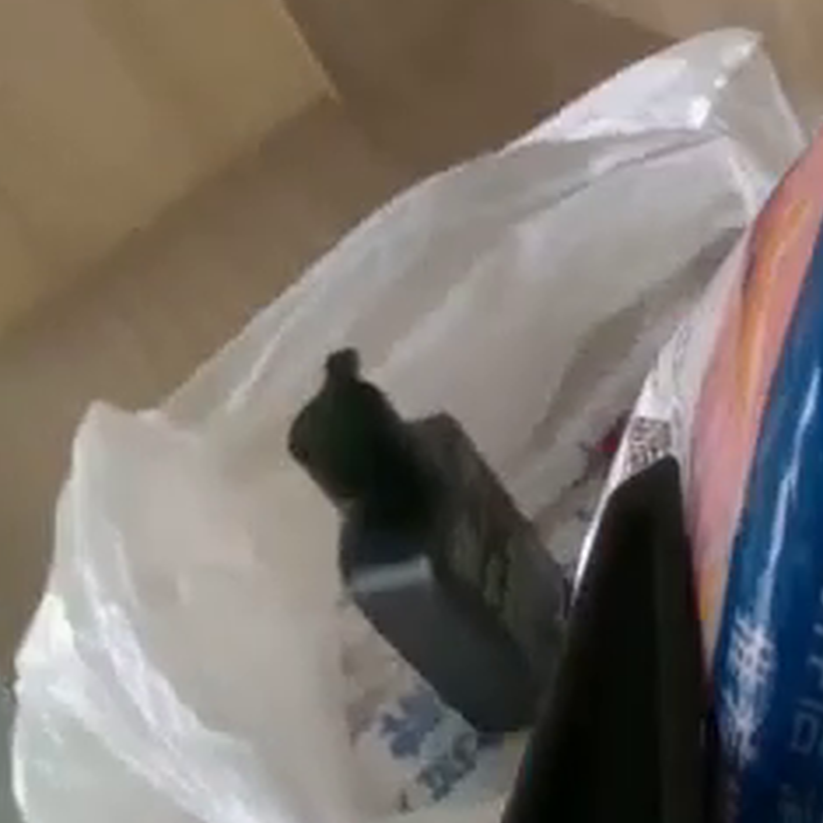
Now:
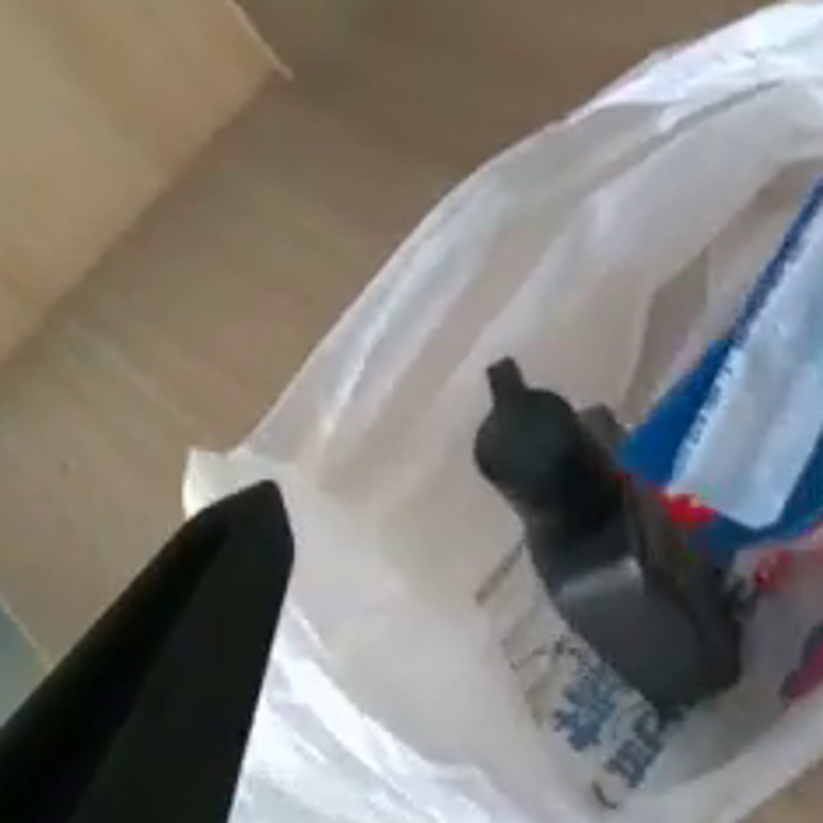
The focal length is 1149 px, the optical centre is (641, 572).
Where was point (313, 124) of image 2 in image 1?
[346, 144]
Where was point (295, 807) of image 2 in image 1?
[95, 755]
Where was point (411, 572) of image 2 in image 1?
[273, 555]
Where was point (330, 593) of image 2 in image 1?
[165, 553]
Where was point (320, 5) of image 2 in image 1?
[375, 37]
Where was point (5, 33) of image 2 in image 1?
[69, 17]
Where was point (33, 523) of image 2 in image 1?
[0, 468]
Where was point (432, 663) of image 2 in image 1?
[248, 638]
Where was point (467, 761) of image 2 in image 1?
[240, 733]
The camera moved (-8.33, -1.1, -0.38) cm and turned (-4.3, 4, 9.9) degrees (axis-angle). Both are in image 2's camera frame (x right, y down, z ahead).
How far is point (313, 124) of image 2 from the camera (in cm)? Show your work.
Same point in image 1: (346, 144)
Lens distortion: small
With the camera's turn undone = (346, 144) rotated by (4.3, -4, -9.9) degrees = (167, 100)
Parallax in x = 167 - 313 = -146 px
Pixels from centre = 167 - 641 = -474 px
Depth = (focal length · move right - pixels from centre · move ahead) / parallax = (1149 · (-8.33) - (-474) · (-0.38)) / (-146) = (-9571.17 - 180.12) / (-146) = -9751.29 / (-146) = 66.8 cm
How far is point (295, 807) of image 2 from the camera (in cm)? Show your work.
Same point in image 1: (95, 755)
Lens distortion: small
With the camera's turn undone = (95, 755) rotated by (4.3, -4, -9.9) degrees = (35, 773)
Parallax in x = 35 - 295 = -260 px
Pixels from centre = 35 - 641 = -606 px
Depth = (focal length · move right - pixels from centre · move ahead) / parallax = (1149 · (-8.33) - (-606) · (-0.38)) / (-260) = (-9571.17 - 230.28) / (-260) = -9801.45 / (-260) = 37.7 cm
